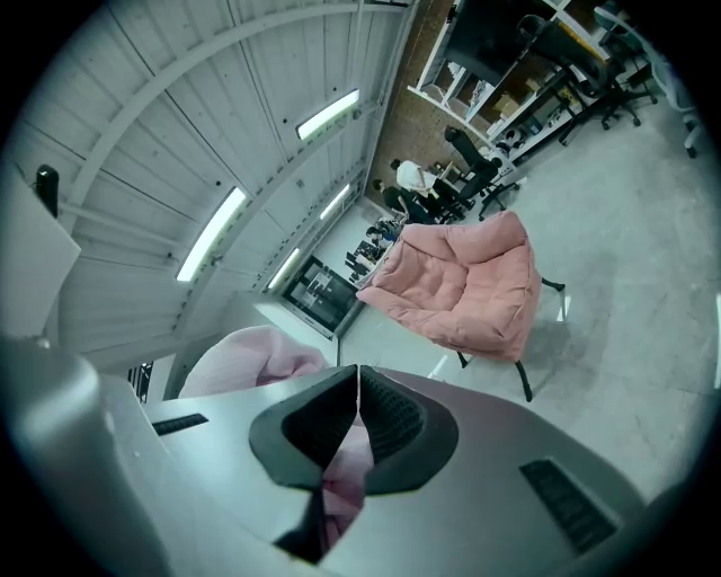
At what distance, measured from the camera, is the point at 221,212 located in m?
1.408

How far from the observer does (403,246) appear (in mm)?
1107

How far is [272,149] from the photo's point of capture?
181.5 centimetres

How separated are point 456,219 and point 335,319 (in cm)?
389.2

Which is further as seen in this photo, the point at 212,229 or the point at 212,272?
the point at 212,272

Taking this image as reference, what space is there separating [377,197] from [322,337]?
4574 mm

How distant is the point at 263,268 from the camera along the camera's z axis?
3909mm

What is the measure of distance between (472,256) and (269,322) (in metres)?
3.698

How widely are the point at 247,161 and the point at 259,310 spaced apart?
2838 millimetres

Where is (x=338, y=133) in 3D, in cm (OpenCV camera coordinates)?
(-40.8, -275.6, 246.6)

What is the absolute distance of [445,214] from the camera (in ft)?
10.816

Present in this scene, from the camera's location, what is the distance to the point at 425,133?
270.0 centimetres

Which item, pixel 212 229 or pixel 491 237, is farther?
pixel 212 229

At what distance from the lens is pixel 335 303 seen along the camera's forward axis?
15.796 feet

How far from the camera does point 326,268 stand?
486.8 cm

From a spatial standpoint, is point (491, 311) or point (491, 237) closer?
point (491, 311)

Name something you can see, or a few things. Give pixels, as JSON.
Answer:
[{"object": "ceiling", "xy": [203, 135]}]

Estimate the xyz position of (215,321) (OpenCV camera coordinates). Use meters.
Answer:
(-3.258, 0.805, 3.104)
